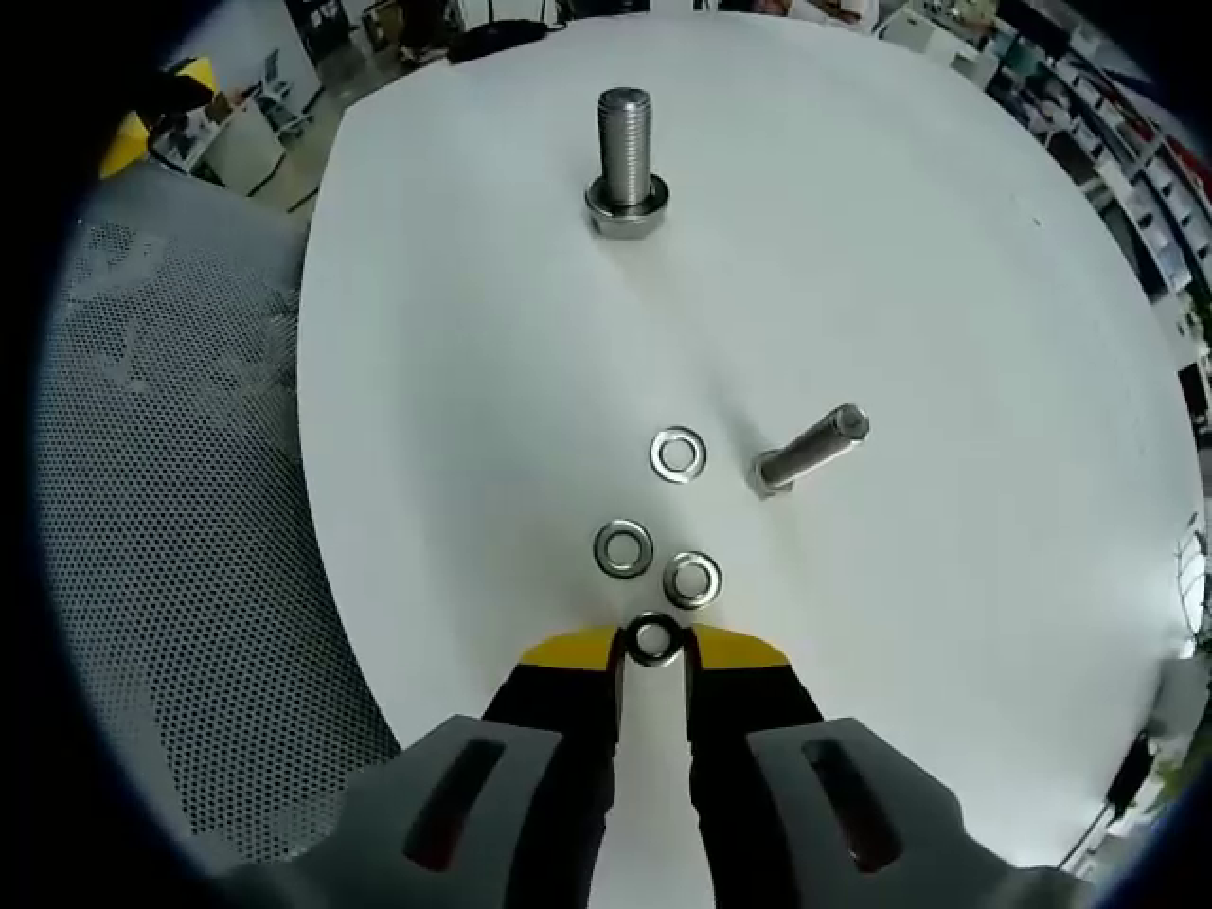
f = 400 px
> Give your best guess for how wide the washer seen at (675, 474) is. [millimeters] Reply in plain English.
Just about 20mm.
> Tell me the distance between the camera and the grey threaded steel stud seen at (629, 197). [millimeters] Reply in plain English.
142mm or so.
